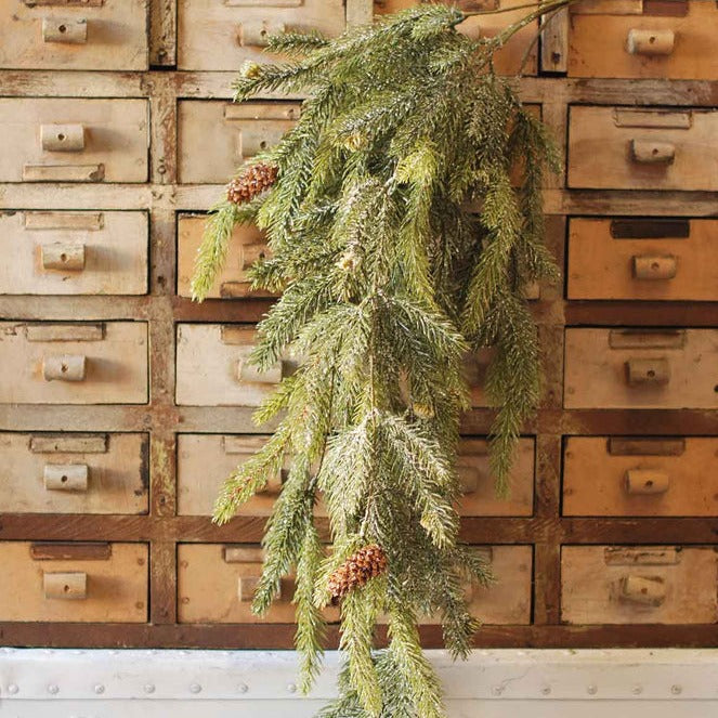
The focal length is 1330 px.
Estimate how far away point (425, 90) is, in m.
1.281
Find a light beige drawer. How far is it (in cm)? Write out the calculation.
Position in the image: (227, 586)
Edges: (178, 571), (338, 617)
Apparent size = sqrt((338 - 178)^2 + (617 - 571)^2) = 166 px
Physical size ≈ 19.5 cm
Distance from the camera = focal length * physical size / apparent size = 1330 * 19.5 / 166 = 156.2 cm
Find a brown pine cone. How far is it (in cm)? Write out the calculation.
Position in the image: (357, 571)
Edges: (330, 592), (383, 550)
Apparent size = sqrt((383 - 330)^2 + (592 - 550)^2) = 68 px
Physical size ≈ 6.0 cm
Distance from the camera = focal length * physical size / apparent size = 1330 * 6.0 / 68 = 117.4 cm
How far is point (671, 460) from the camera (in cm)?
156.4
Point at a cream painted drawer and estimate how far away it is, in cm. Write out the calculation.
Position in the image: (222, 366)
Edges: (177, 355), (279, 380)
Apparent size = sqrt((279 - 177)^2 + (380 - 355)^2) = 105 px
Physical size ≈ 12.2 cm
Distance from the camera = focal length * physical size / apparent size = 1330 * 12.2 / 105 = 154.5 cm
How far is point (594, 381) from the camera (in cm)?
154.9
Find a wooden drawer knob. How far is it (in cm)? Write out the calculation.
Position in the image: (650, 42)
Edges: (626, 42), (675, 42)
Apparent size = 675 - 626 = 49 px
Physical size ≈ 5.5 cm
Distance from the camera = focal length * physical size / apparent size = 1330 * 5.5 / 49 = 149.3 cm
